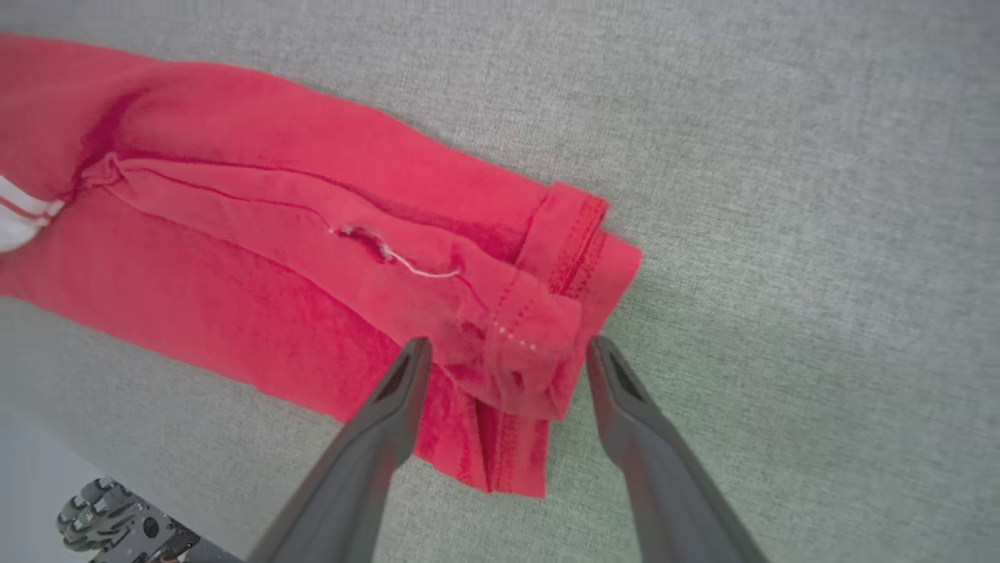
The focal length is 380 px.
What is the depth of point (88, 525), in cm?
40.5
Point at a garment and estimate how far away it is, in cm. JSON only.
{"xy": [276, 237], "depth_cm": 14.5}
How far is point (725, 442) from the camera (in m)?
0.127
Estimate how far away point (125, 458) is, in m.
0.193
